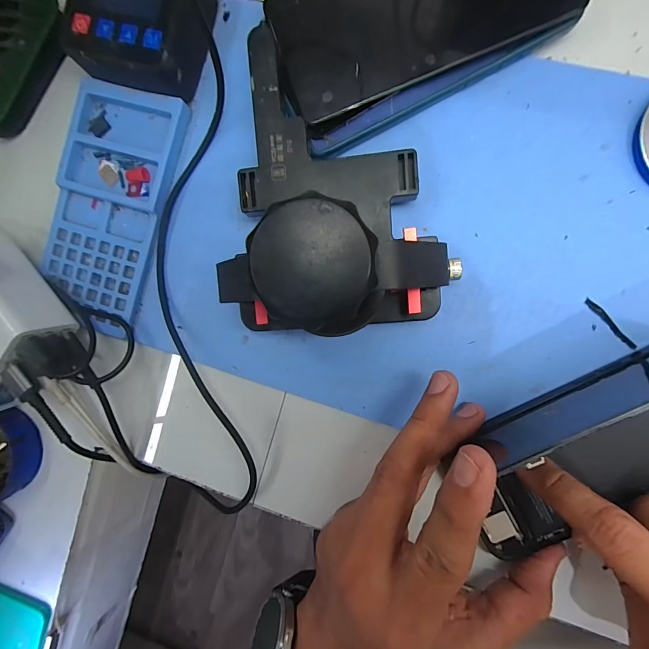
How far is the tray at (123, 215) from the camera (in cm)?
22.4
